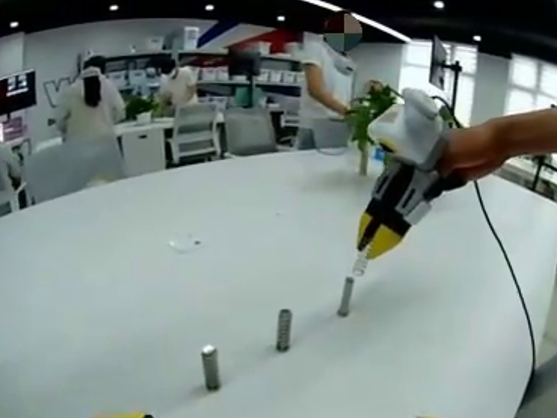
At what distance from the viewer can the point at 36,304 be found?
15.46 inches

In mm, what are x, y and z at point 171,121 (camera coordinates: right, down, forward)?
(-1110, -957, 3156)

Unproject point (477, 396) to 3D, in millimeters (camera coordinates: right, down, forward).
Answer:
(237, 206, 272)

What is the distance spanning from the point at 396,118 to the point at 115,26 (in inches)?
239.76

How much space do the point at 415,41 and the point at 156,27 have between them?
4844mm

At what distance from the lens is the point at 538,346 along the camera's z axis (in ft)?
1.11

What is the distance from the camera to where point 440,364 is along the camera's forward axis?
0.32 metres

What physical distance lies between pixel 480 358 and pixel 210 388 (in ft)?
1.14

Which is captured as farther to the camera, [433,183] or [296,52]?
[296,52]

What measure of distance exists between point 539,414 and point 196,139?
322.2 centimetres

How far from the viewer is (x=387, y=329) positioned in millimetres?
387

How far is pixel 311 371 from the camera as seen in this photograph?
1.042 feet

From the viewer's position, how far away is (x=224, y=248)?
22.90 inches

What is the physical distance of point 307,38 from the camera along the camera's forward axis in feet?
20.30

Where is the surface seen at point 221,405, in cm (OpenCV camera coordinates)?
(-6.0, 19.3, 27.1)

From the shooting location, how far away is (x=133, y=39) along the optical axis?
4.75 metres

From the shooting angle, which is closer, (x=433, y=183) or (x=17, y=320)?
(x=433, y=183)

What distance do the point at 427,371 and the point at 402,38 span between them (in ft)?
22.03

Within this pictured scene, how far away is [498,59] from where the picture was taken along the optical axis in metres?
4.31

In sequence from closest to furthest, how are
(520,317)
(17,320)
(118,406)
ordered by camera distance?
1. (118,406)
2. (17,320)
3. (520,317)

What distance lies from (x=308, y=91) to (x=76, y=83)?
68.61 inches

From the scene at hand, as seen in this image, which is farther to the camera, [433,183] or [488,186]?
[488,186]

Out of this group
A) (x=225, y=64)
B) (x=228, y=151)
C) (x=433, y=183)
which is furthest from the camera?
(x=225, y=64)
